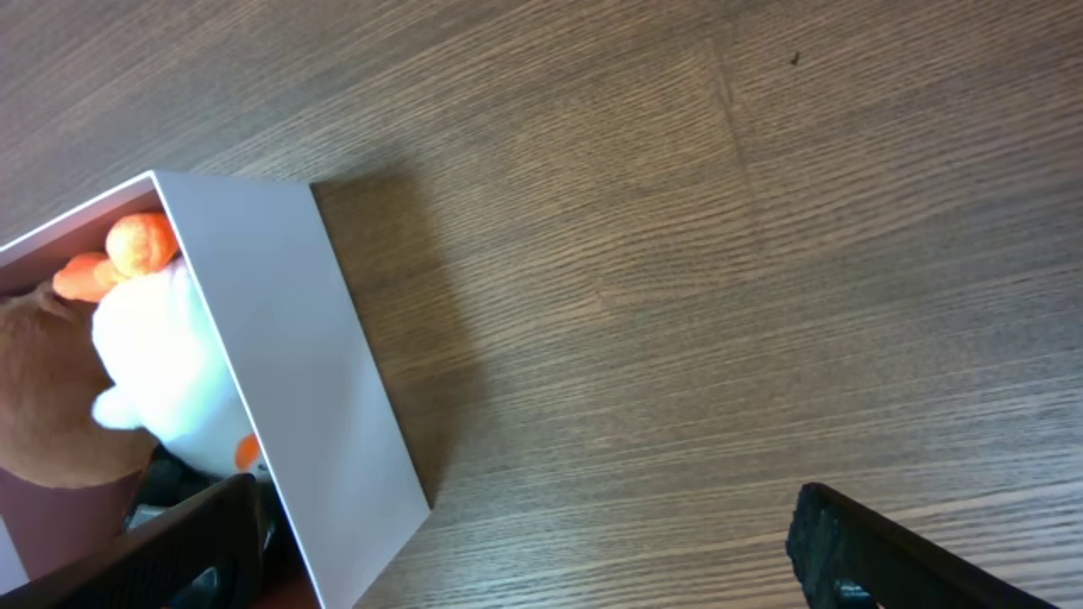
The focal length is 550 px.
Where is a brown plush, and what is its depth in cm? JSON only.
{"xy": [61, 454], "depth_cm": 25.9}
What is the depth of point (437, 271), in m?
0.28
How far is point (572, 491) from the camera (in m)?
0.28
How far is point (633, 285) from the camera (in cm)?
25.6
